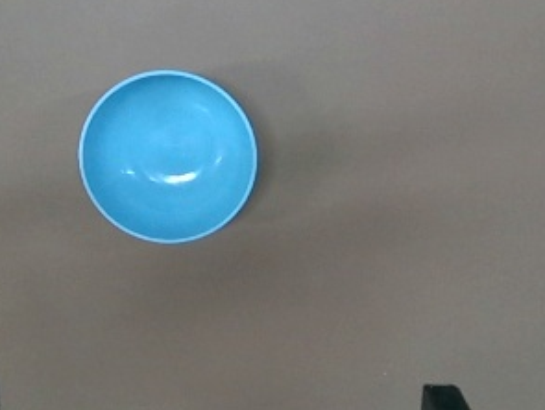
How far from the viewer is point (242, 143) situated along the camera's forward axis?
1.853 feet

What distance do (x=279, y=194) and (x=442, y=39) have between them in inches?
7.35

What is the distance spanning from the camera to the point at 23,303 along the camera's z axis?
0.63 meters

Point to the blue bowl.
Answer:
[167,157]

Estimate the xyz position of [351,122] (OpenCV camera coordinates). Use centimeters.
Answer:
(6.6, -6.9, 59.7)

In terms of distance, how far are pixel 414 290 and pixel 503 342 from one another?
0.10 meters

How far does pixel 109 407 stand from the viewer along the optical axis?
66.0 centimetres

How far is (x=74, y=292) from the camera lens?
0.63 meters

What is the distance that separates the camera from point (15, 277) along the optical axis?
0.62 m

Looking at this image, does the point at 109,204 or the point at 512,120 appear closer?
the point at 109,204

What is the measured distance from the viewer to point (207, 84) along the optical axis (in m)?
0.53

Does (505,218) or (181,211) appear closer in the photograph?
(181,211)

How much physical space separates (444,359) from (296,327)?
137mm

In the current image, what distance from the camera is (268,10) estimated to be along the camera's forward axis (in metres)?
0.57

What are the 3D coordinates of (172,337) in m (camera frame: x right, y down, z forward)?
(-0.088, 0.115, 0.644)

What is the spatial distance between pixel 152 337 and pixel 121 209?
0.14 meters

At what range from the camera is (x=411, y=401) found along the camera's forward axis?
2.201 ft

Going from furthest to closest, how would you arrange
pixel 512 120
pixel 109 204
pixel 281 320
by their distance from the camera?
pixel 281 320, pixel 512 120, pixel 109 204
